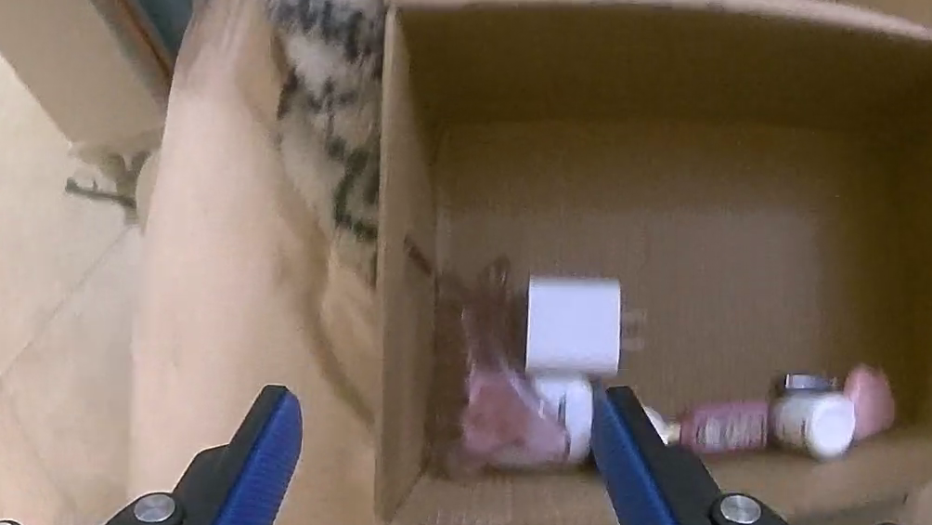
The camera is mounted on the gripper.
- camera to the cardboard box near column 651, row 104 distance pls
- about 26.9 centimeters
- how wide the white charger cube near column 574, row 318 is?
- about 4.2 centimeters
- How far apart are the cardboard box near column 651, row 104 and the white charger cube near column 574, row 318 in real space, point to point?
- about 11.5 centimeters
